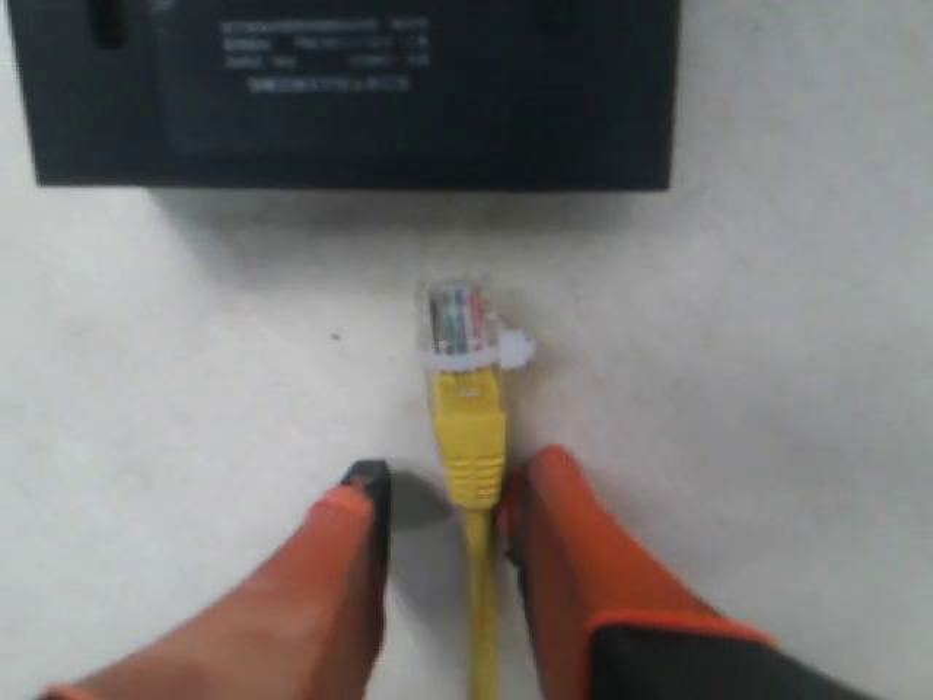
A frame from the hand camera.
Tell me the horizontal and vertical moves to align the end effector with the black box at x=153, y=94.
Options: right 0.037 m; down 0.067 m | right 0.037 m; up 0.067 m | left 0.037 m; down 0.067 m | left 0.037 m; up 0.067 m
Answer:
left 0.037 m; up 0.067 m
